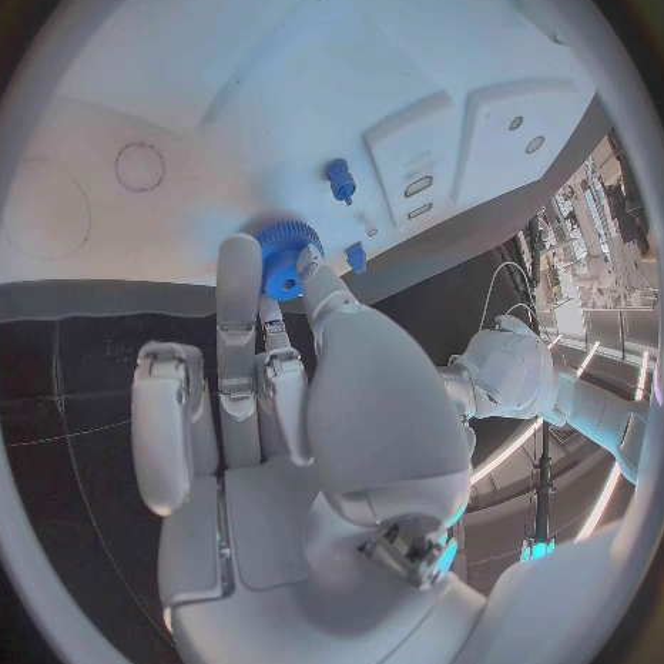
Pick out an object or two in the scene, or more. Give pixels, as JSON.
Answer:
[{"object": "blue gear", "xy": [288, 262]}]

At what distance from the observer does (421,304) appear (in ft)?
2.058

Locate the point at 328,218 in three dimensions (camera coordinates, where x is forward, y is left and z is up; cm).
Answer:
(14.4, 0.2, 7.3)

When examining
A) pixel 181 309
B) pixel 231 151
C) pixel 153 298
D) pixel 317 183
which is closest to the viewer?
pixel 231 151

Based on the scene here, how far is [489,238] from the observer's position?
0.348 m

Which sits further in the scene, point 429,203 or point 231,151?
point 429,203

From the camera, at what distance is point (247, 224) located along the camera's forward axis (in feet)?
0.373

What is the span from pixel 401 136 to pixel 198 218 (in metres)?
0.121

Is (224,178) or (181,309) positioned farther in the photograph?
(181,309)

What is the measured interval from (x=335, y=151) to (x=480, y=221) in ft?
0.959

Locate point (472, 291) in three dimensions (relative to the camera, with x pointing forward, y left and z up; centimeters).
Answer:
(56.0, -48.7, 11.2)

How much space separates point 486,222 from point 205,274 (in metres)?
0.410

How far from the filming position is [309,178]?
0.100 m

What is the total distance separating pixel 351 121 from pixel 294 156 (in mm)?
32

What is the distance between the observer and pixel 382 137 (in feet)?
0.264

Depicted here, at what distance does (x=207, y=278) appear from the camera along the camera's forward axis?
15.0 centimetres

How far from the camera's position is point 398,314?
2.180 feet

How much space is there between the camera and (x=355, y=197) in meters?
0.129
